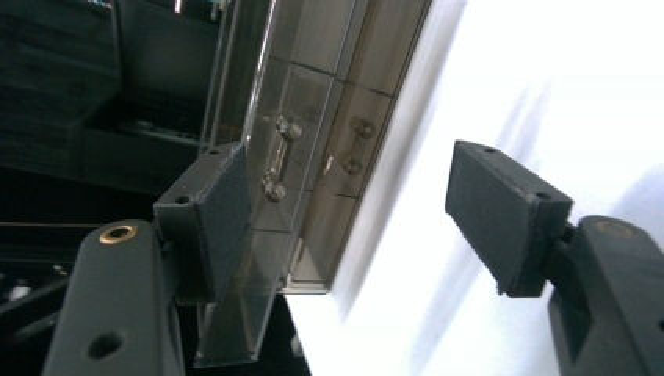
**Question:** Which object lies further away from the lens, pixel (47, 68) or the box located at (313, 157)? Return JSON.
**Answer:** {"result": "pixel (47, 68)"}

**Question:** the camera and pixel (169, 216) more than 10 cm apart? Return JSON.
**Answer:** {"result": false}

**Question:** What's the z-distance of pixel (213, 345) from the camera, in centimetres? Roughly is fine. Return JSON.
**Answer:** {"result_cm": 17}

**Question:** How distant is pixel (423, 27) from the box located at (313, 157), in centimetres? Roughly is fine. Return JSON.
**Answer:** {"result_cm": 10}

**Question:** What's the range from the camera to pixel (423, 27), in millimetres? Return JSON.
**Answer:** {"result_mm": 200}

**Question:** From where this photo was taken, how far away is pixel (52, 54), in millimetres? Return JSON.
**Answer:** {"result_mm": 1652}

